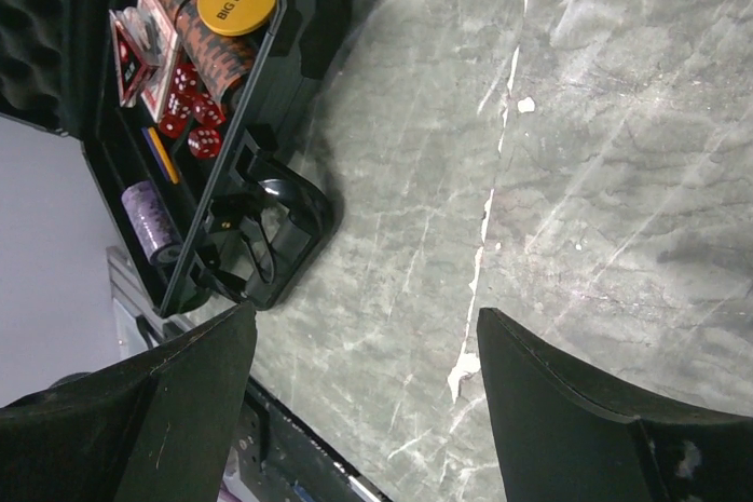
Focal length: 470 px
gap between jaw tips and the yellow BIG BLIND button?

20.1 cm.

